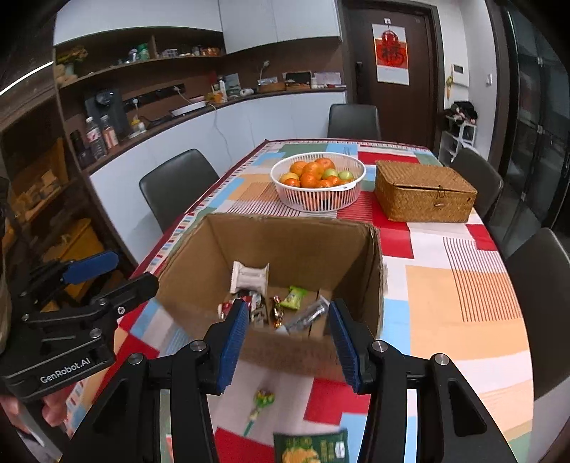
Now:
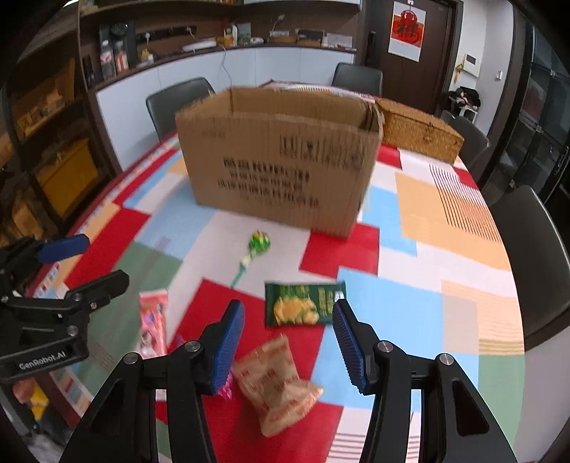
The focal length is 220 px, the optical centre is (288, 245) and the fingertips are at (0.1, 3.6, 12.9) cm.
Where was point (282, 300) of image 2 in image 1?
[288, 451]
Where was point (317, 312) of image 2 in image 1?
[319, 460]
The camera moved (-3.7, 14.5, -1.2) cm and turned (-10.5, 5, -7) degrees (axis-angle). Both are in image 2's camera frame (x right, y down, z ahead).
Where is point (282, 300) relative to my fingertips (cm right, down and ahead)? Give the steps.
In image 1: (288, 451)
Lens distortion: too large to triangulate
Depth ≈ 22.1 cm
Right of the camera ≈ -0.6 cm
Down from the camera ≈ 5.7 cm
Offset = (right, down, depth) - fingertips = (-0.6, 5.7, 22.1) - (0.1, 3.6, 12.9) = (-0.7, 2.1, 9.2) cm
Is that point where the fingertips would close? no
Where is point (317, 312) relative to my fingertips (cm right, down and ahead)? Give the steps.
In image 1: (319, 460)
Lens distortion: too large to triangulate
Depth ≈ 21.0 cm
Right of the camera ≈ 2.9 cm
Down from the camera ≈ 6.7 cm
Offset = (right, down, depth) - fingertips = (2.9, 6.7, 21.0) - (0.1, 3.6, 12.9) = (2.8, 3.1, 8.1) cm
Is that point where the fingertips would close? no
